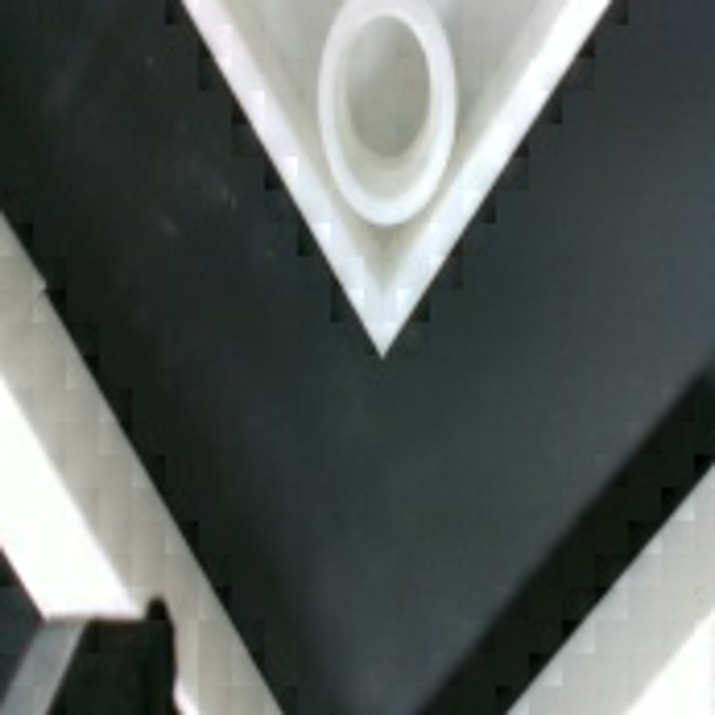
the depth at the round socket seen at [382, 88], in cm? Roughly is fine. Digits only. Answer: 18
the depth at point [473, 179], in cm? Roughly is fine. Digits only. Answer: 16
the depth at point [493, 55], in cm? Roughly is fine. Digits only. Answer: 18
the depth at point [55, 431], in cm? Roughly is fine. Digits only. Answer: 18
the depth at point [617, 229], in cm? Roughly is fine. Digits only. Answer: 19
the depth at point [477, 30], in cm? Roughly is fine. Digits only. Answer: 18
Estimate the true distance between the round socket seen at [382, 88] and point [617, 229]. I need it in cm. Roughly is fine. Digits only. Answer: 7
